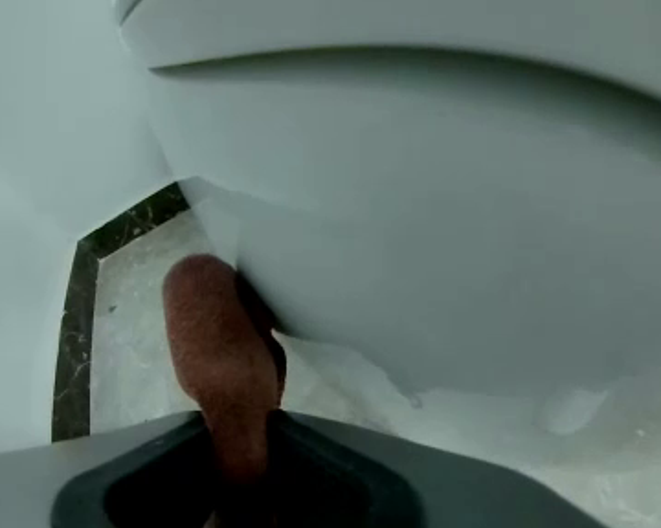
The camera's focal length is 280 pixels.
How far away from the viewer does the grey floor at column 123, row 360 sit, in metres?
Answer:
0.434 m from the camera.
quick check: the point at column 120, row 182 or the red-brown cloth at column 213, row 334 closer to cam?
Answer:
The red-brown cloth at column 213, row 334, I think.
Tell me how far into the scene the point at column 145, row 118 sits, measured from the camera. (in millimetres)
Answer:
Roughly 493 mm from the viewpoint.
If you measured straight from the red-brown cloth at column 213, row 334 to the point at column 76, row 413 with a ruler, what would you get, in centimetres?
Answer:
I get 55.7 cm.
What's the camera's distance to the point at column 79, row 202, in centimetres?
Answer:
It's 51.1 cm away.
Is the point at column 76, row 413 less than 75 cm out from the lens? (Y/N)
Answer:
Y
